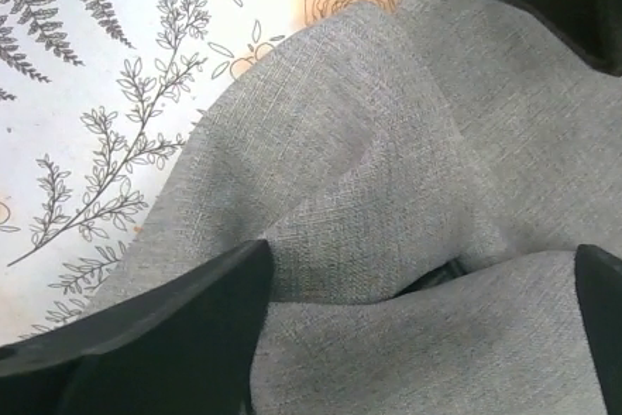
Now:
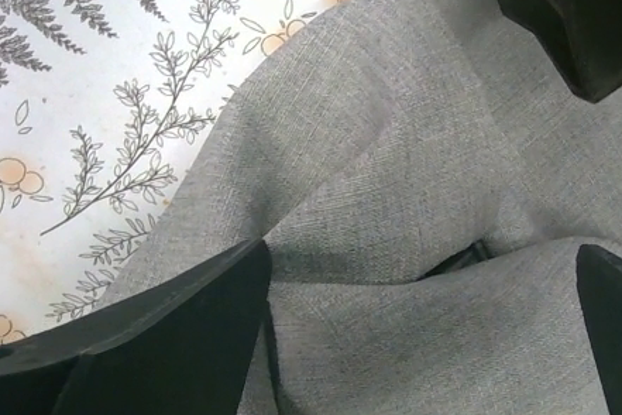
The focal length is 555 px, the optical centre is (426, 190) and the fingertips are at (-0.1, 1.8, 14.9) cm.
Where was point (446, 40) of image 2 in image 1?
[415, 62]
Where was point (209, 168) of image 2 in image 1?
[178, 193]
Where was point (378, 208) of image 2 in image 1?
[360, 224]
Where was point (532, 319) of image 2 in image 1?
[508, 335]
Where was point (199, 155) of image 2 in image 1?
[168, 181]
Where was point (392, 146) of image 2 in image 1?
[375, 162]
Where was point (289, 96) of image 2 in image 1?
[258, 117]
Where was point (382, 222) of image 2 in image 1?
[364, 238]
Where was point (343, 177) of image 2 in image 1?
[325, 193]
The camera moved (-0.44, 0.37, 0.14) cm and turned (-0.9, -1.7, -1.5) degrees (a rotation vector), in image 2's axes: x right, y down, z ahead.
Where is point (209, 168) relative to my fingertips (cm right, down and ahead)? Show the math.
Same point in image 1: (178, 193)
Lens distortion: small
Without the rotation = (178, 193) rotated by (0.9, 1.7, 1.5) degrees = (198, 178)
Shift in x = 198 - 209 = -11 px
Pixels from centre = 198 - 426 = -228 px
Depth = (focal length × move right - pixels from centre × move ahead) / shift = (555 × (-0.44) - (-228) × 0.14) / (-11) = (-244.2 - (-31.92)) / (-11) = -212.28 / (-11) = 19.3 cm
Right of the camera = (x - centre x) × depth / focal length = (209 - 426) × 19.3 / 555 = -7.5 cm
Down from the camera = (y - centre y) × depth / focal length = (168 - 190) × 19.3 / 555 = -0.8 cm
Offset = (right, down, depth) - fingertips = (-7.5, -0.8, 19.3) - (-0.1, 1.8, 14.9) = (-7.4, -2.6, 4.4) cm
Between the fingers? no
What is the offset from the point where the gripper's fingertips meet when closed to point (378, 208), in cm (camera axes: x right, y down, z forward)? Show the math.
Same point in image 1: (360, 224)
Lens distortion: small
Without the rotation = (360, 224) rotated by (0.9, 1.7, 1.5) degrees = (376, 214)
Shift in y = 214 - 208 = 6 px, too small to triangulate
Depth ≈ 17.8 cm
Right of the camera = (x - centre x) × depth / focal length = (378 - 426) × 17.8 / 555 = -1.5 cm
Down from the camera = (y - centre y) × depth / focal length = (208 - 190) × 17.8 / 555 = 0.6 cm
Offset = (right, down, depth) - fingertips = (-1.5, 0.6, 17.8) - (-0.1, 1.8, 14.9) = (-1.4, -1.2, 2.9) cm
Between the fingers? no
